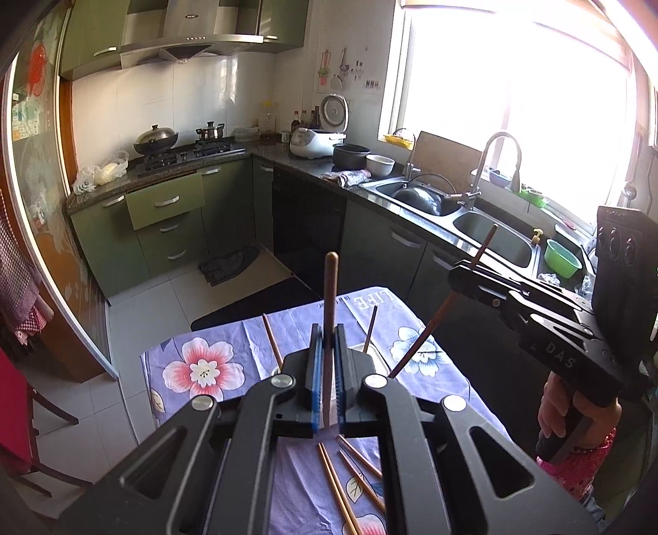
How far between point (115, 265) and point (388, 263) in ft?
5.315

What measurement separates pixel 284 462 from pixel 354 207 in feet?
3.055

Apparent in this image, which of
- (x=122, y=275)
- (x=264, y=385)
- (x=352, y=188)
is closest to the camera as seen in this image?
(x=264, y=385)

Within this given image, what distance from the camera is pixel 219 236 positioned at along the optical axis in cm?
169.9

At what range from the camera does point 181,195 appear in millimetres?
1244

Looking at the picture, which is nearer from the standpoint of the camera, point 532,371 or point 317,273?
point 532,371

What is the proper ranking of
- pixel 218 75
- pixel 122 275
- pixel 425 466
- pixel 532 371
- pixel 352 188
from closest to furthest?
pixel 425 466, pixel 532 371, pixel 352 188, pixel 122 275, pixel 218 75

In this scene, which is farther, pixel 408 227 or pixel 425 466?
pixel 408 227

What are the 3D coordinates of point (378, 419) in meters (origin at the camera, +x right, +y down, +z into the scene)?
(0.016, 0.045, 0.066)

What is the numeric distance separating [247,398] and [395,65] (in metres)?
1.724

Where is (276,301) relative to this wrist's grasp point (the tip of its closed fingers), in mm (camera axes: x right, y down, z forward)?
(-309, 161, 1423)

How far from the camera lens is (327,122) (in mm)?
1452

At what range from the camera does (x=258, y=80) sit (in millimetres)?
1666

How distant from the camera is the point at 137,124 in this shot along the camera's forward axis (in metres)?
1.221

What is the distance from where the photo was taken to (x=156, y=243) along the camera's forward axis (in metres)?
1.356

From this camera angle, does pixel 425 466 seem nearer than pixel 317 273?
Yes

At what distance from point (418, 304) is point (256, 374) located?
0.717 metres

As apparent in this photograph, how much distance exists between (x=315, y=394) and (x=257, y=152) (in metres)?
1.694

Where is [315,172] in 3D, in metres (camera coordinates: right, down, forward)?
(-0.055, -0.477, 1.172)

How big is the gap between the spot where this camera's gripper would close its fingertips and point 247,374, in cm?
37.7

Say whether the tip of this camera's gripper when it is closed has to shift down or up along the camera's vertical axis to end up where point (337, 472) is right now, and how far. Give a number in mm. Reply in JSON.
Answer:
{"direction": "down", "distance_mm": 286}

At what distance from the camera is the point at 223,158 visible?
4.530 ft

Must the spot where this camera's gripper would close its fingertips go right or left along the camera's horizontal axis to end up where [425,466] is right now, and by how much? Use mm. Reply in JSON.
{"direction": "right", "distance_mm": 24}

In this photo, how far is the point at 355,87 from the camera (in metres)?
1.338

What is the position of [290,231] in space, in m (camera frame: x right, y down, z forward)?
(-0.215, -0.232, 1.488)

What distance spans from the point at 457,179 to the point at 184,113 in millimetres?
1937

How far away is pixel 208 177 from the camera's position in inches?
54.43
